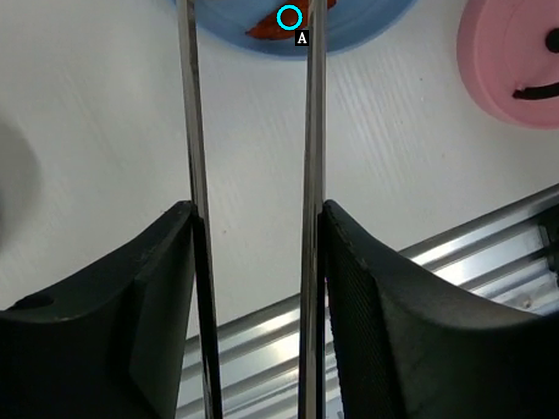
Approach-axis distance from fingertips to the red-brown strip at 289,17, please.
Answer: 16.6 centimetres.
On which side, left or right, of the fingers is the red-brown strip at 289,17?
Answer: Right.
